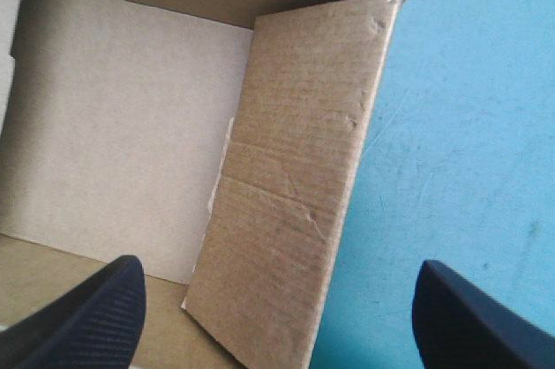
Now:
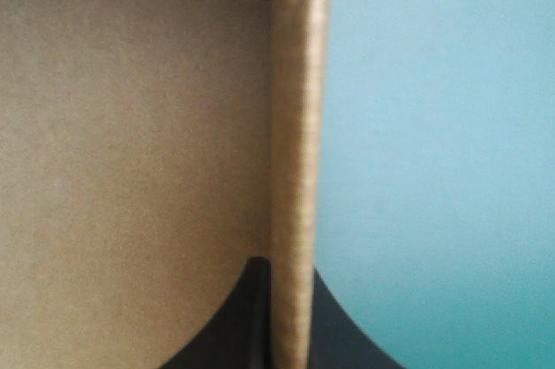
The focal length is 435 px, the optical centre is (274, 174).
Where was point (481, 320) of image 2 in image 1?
out of view
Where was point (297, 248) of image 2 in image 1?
moved
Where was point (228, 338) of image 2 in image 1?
on the gripper
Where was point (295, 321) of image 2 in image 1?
moved
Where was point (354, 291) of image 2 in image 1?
out of view
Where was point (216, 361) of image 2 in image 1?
on the gripper
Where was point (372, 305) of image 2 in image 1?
out of view
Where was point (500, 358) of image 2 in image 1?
out of view
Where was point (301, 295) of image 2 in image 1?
moved
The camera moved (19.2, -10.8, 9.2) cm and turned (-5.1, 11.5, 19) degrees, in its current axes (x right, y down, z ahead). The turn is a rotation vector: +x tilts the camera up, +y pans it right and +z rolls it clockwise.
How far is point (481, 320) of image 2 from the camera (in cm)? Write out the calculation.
Same point in image 1: out of view, so can't triangulate
Depth by eye ≈ 23.8 cm
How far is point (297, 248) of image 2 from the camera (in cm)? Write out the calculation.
Same point in image 1: it moved, so can't triangulate
Depth by eye ≈ 6.4 cm
